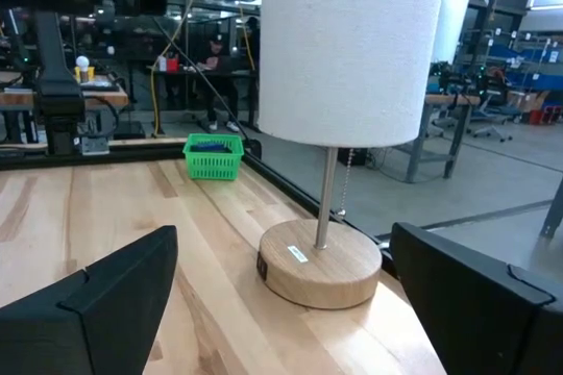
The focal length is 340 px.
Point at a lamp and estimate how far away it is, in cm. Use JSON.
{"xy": [347, 52], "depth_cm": 25.1}
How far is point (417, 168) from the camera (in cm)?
355.7
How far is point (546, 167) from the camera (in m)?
4.076
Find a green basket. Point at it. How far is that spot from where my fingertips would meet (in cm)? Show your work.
Where the fingertips would meet: pixel (292, 245), depth ≈ 10.9 cm
Green basket: pixel (213, 166), depth ≈ 64.2 cm
Ahead = object depth - fingertip depth = 64.2 - 10.9 = 53.3 cm
Right of the fingertips ≈ -9.8 cm
Down from the fingertips ≈ -5.9 cm
Total distance = √(ahead² + right² + down²) = √(53.3² + (-9.8)² + (-5.9)²) = 54.5 cm
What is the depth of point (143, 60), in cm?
416.0
